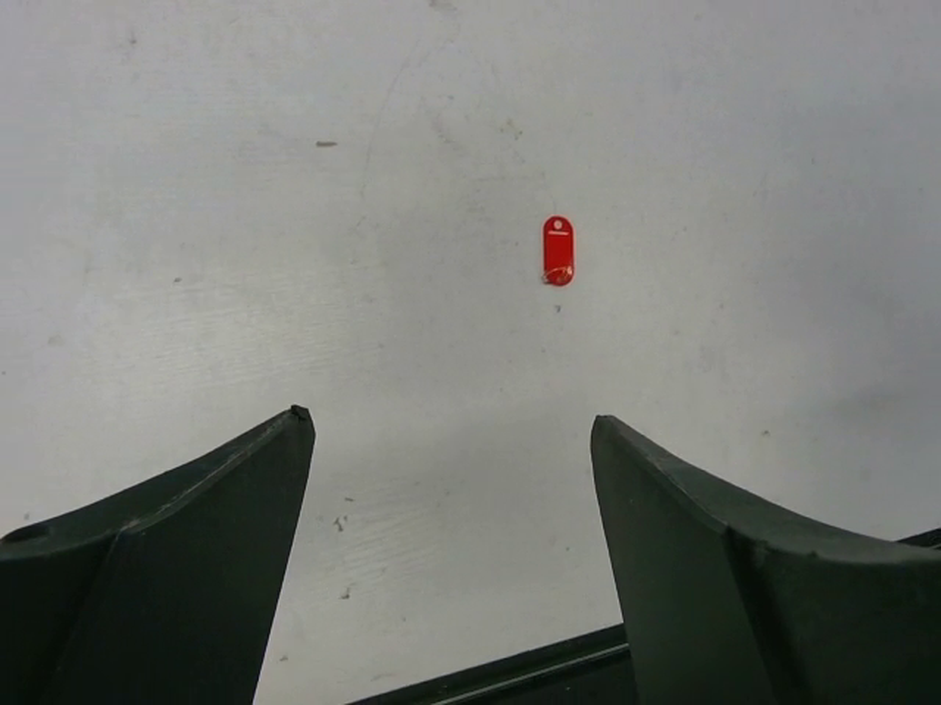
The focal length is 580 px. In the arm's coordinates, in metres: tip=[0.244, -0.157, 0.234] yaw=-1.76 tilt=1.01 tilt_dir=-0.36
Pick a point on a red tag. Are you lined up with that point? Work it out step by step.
Red tag: at (556, 231)
Going straight down, the gripper lands at: (369, 420)
Offset right in the image ≈ 0.123 m
Offset up in the image ≈ 0.132 m
Image right, in the arm's axes = (cos(yaw), sin(yaw)) = (cos(-1.76), sin(-1.76)) = (-0.188, -0.982)
Image up, in the arm's axes = (-sin(yaw), cos(yaw)) = (0.982, -0.188)
Move = offset right × image right + offset up × image up = 0.123 × (-0.188, -0.982) + 0.132 × (0.982, -0.188) = (0.107, -0.146) m
Target = tip + move = (0.244, -0.157) + (0.107, -0.146) = (0.351, -0.303) m
Distance to move = √(0.107² + (-0.146)²) = 0.181 m
Lined up (within 0.02 m)? 0.181 ≥ 0.02, so no
